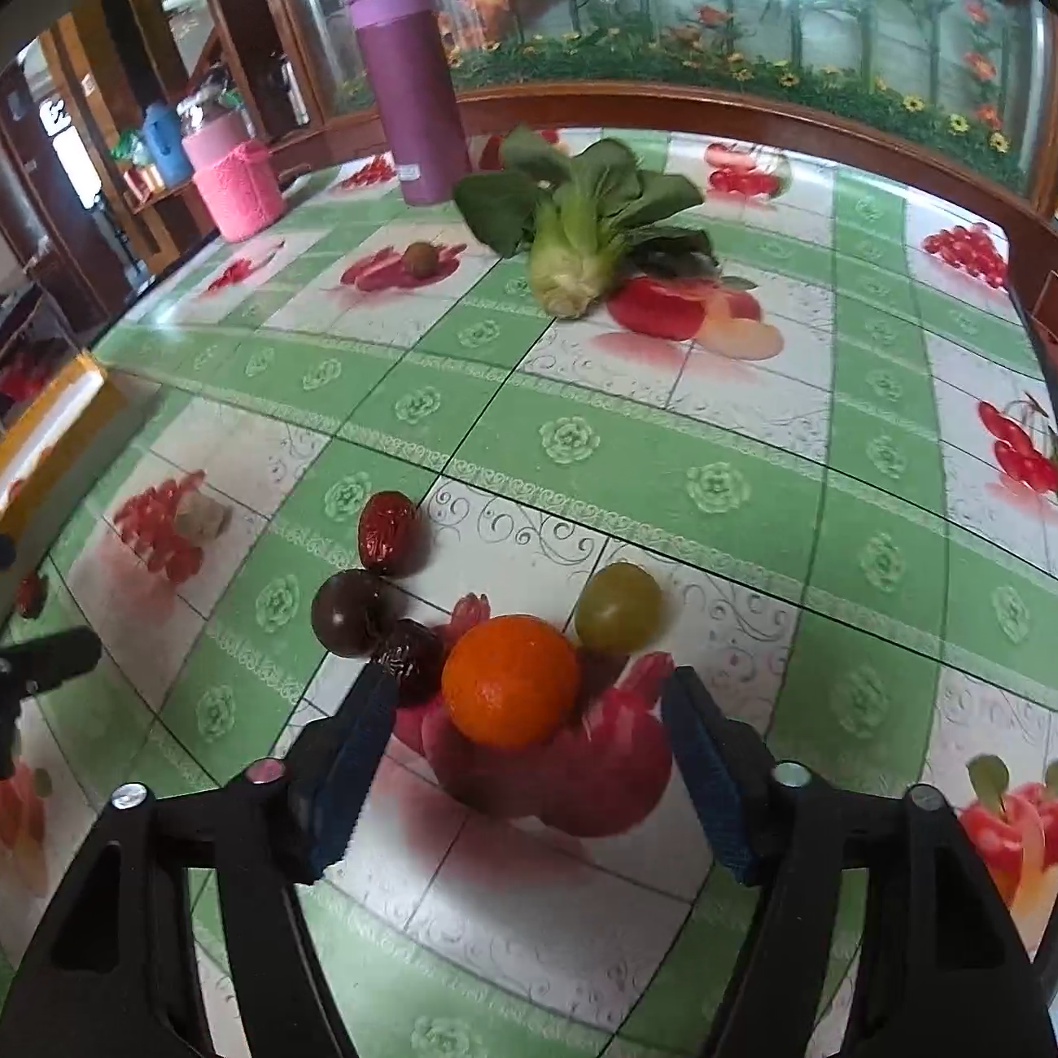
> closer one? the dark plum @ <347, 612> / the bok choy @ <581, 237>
The dark plum is closer.
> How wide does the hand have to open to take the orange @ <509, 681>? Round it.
About 3 cm.
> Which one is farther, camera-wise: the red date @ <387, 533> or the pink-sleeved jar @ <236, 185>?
I'd go with the pink-sleeved jar.
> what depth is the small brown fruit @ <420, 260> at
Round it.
The small brown fruit @ <420, 260> sits about 25 cm away.
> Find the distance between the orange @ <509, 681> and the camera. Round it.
About 11 cm.
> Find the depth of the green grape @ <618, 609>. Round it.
13 cm.
